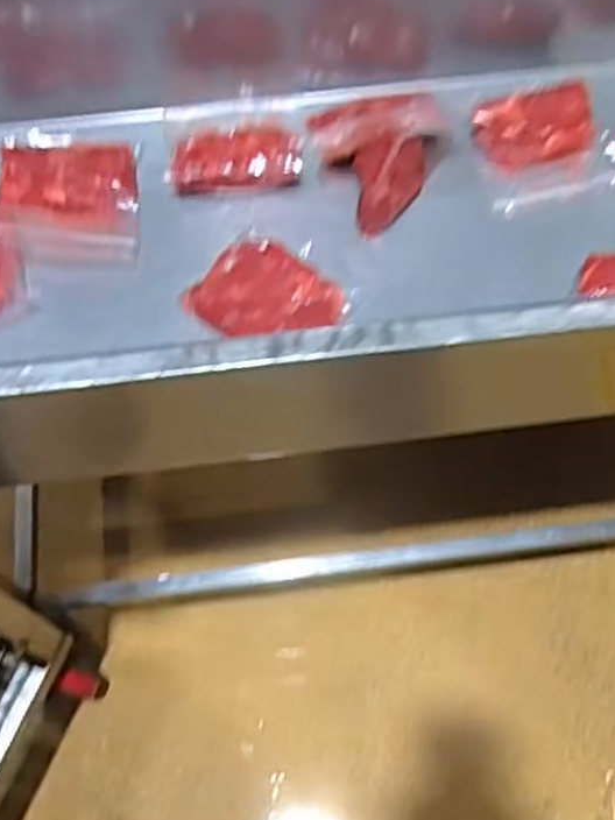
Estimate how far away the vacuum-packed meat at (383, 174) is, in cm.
91.9
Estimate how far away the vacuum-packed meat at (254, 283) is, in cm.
88.3
